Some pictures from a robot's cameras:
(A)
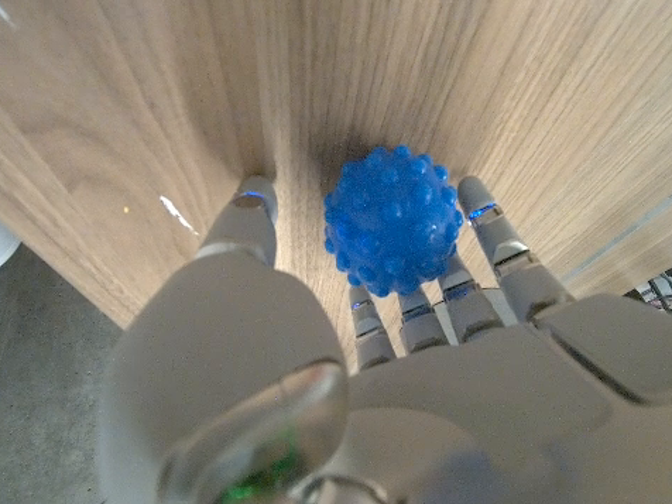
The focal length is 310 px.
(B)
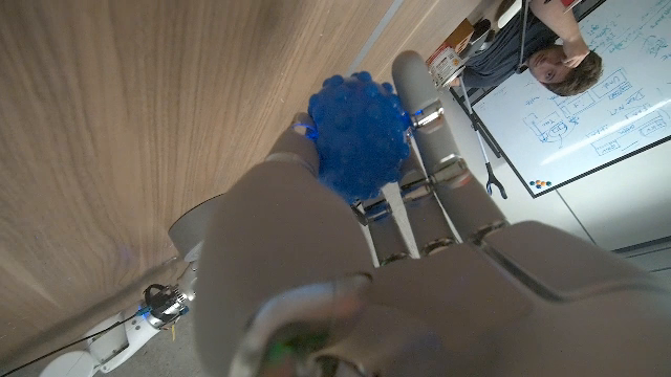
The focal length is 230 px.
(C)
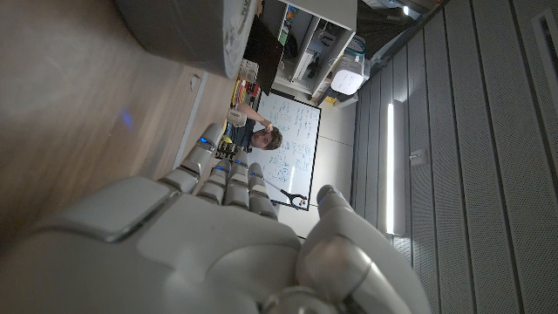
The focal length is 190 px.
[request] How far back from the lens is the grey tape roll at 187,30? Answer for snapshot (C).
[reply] approximately 9.4 centimeters
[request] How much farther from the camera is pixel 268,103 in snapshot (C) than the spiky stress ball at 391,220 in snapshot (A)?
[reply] 217.7 centimeters
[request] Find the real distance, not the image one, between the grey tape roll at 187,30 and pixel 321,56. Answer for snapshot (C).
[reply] approximately 260.6 centimeters
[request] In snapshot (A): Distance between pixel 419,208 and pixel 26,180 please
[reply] approximately 14.6 centimeters
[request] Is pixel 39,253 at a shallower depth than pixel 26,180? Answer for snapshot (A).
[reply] no
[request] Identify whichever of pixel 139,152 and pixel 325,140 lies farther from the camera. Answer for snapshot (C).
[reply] pixel 325,140
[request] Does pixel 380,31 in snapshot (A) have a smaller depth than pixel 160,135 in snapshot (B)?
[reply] yes
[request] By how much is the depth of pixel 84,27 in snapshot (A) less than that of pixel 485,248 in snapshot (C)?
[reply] 105.8 centimeters
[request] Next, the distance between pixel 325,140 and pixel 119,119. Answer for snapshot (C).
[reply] approximately 259.8 centimeters
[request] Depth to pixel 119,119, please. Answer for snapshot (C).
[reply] approximately 11.0 centimeters
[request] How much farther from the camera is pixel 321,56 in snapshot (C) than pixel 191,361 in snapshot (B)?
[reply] 152.0 centimeters
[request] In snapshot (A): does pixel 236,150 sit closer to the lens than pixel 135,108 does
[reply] no
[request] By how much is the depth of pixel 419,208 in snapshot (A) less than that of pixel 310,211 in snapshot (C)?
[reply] 217.4 centimeters
